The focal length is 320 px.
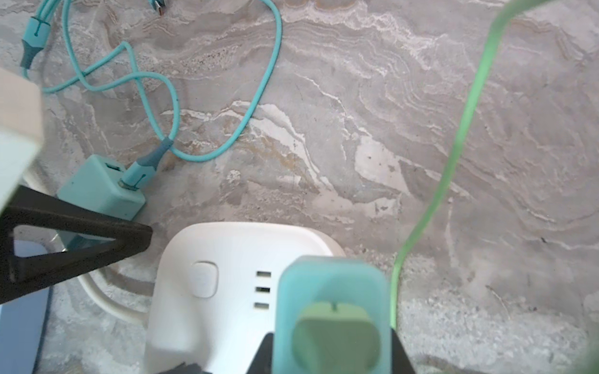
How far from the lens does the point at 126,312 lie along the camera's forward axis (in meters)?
0.211

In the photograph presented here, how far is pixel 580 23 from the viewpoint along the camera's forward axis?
147 mm

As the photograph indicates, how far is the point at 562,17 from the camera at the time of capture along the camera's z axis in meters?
0.151

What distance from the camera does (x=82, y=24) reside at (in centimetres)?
28.1

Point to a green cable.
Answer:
(454,162)

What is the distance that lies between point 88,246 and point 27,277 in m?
0.028

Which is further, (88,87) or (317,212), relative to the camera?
(88,87)

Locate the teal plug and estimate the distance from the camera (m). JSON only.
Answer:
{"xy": [331, 296], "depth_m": 0.072}

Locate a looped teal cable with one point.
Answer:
(246, 121)

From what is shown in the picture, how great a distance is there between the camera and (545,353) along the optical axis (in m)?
0.134

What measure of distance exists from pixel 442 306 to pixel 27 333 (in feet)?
0.805

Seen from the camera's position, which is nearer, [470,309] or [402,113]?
[470,309]

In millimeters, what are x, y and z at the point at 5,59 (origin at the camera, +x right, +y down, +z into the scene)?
(-274, -113, 311)

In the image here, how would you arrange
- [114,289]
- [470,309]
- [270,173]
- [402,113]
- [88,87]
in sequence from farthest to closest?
[88,87] → [114,289] → [270,173] → [402,113] → [470,309]

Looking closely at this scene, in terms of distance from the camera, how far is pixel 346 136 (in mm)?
180

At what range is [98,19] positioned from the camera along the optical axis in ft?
0.900

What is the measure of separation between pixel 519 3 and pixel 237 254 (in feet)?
0.612

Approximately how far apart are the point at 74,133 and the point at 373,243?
24.0 cm

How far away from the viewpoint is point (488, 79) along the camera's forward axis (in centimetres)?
15.9

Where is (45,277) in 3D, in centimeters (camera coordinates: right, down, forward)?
(-13.0, 4.3, 17.8)
